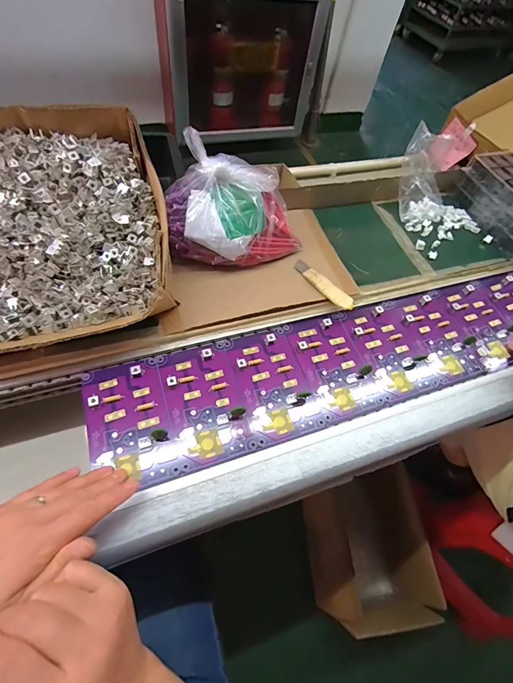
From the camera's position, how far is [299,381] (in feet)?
1.35

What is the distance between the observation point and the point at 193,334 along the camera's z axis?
419mm

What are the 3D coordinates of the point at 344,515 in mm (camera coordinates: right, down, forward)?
(280, 553, 1072)

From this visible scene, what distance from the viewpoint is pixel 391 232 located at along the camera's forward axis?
0.57 m

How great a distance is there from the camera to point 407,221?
0.58 meters

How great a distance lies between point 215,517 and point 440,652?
96.3cm

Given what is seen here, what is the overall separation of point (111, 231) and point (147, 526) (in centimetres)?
31.7

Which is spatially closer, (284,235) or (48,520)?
(48,520)

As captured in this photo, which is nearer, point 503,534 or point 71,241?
point 71,241

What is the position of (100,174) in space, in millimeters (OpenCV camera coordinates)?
(-185, -198, 399)

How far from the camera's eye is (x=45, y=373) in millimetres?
380

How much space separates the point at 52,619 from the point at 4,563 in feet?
0.22

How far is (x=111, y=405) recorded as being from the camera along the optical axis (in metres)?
0.37

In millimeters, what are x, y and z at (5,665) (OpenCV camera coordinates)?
(-128, 165, 172)

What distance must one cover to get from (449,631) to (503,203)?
103.4 cm

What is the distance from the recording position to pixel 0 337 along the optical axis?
1.144 feet

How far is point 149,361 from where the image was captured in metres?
0.41

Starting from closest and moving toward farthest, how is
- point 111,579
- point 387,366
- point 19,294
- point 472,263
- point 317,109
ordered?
1. point 111,579
2. point 19,294
3. point 387,366
4. point 472,263
5. point 317,109

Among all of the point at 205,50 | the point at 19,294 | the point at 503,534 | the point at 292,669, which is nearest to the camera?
the point at 19,294

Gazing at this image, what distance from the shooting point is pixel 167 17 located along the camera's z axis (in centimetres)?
128.1

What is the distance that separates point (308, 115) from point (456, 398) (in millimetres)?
2126

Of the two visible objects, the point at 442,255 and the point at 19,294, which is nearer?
the point at 19,294

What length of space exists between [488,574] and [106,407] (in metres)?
1.27
